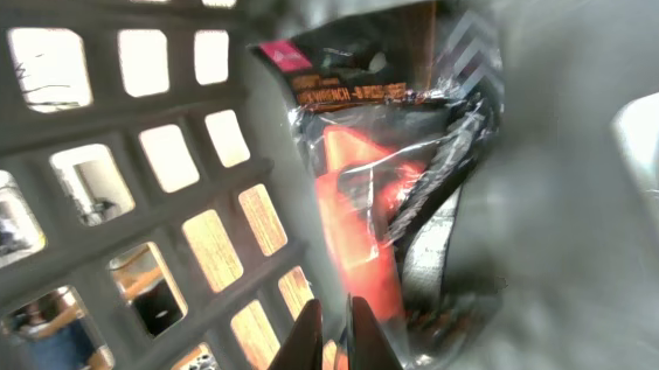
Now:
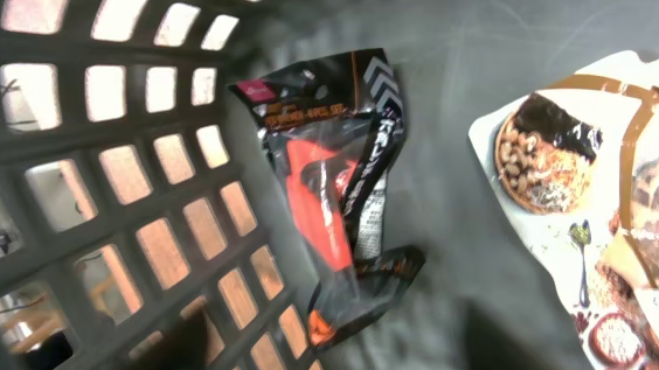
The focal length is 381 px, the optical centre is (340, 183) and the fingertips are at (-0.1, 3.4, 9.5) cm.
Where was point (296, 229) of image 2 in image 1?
[330, 252]
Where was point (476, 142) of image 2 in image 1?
[631, 137]
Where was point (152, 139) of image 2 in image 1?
[139, 132]
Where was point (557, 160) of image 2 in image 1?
out of view
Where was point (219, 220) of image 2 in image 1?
[234, 236]
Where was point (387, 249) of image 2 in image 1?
[450, 291]
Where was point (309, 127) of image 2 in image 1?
[356, 112]
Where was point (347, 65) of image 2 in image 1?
[416, 24]
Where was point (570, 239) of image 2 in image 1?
out of view
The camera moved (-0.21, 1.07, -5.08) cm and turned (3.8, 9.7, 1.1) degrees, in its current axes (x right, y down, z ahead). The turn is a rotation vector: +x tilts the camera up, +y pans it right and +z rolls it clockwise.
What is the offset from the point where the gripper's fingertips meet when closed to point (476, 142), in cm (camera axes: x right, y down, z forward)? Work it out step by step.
In image 1: (631, 137)
Lens distortion: small
Without the rotation = (631, 137) rotated by (-3.8, -9.7, -1.1) degrees = (538, 162)
Shift in x = 538 - 476 = 62 px
Pixels from centre = 538 - 340 = 198 px
Depth = (focal length * move right - pixels from centre * move ahead) / shift = (381 * (-0.21) - 198 * (-5.08)) / 62 = (-80.01 - (-1005.84)) / 62 = 925.83 / 62 = 14.9 cm
Right of the camera = (x - centre x) * depth / focal length = (476 - 340) * 14.9 / 381 = 5.3 cm
Down from the camera = (y - centre y) * depth / focal length = (142 - 183) * 14.9 / 381 = -1.6 cm
From the fingertips = (right, down, depth) - fingertips = (5.3, -1.6, 14.9) - (-0.1, 3.4, 9.5) = (5.4, -5.0, 5.4) cm
Is that point where the fingertips would close? no
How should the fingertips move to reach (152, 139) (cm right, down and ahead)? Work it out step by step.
In image 1: (139, 132)
Lens distortion: small
Without the rotation = (139, 132) rotated by (-3.8, -9.7, -1.1) degrees = (48, 158)
Shift in x = 48 - 152 = -104 px
Pixels from centre = 48 - 340 = -292 px
Depth = (focal length * move right - pixels from centre * move ahead) / shift = (381 * (-0.21) - (-292) * (-5.08)) / (-104) = (-80.01 - 1483.36) / (-104) = -1563.37 / (-104) = 15.0 cm
Right of the camera = (x - centre x) * depth / focal length = (152 - 340) * 15.0 / 381 = -7.4 cm
Down from the camera = (y - centre y) * depth / focal length = (139 - 183) * 15.0 / 381 = -1.7 cm
From the fingertips = (right, down, depth) - fingertips = (-7.4, -1.7, 15.0) - (-0.1, 3.4, 9.5) = (-7.3, -5.1, 5.5) cm
Is that point where the fingertips would close? no
